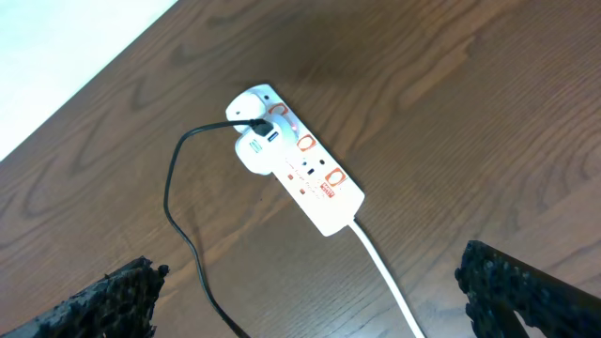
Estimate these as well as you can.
The TCP must translate sideways to align with the white adapter near x=286, y=153, by 14 mm to the left.
From the look of it, the white adapter near x=286, y=153 is 355 mm from the camera.
